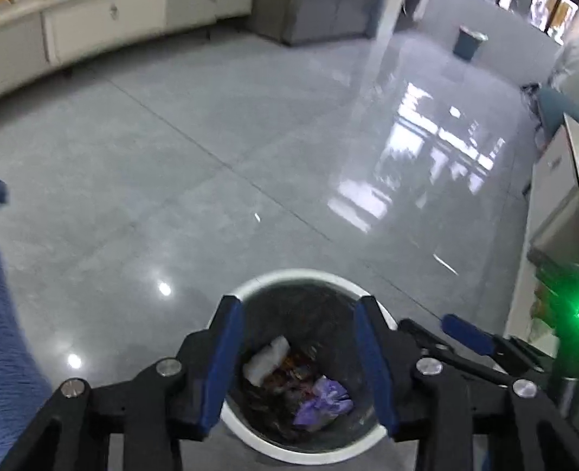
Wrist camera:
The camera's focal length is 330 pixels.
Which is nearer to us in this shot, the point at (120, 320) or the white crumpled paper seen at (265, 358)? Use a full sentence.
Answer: Of the point at (120, 320) and the white crumpled paper seen at (265, 358), the one in front from the camera's view is the white crumpled paper seen at (265, 358).
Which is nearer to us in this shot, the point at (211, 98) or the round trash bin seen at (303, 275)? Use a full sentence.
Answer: Of the point at (211, 98) and the round trash bin seen at (303, 275), the one in front from the camera's view is the round trash bin seen at (303, 275).
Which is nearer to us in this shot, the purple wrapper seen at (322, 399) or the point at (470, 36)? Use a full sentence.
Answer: Of the purple wrapper seen at (322, 399) and the point at (470, 36), the one in front from the camera's view is the purple wrapper seen at (322, 399).
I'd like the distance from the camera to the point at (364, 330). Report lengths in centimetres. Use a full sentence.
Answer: The point at (364, 330) is at a depth of 9.8 centimetres.
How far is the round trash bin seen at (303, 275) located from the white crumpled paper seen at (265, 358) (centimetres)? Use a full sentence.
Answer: distance from the round trash bin seen at (303, 275) to the white crumpled paper seen at (265, 358) is roughly 16.7 centimetres
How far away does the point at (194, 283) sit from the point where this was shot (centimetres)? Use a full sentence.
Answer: The point at (194, 283) is at a depth of 68.3 centimetres.
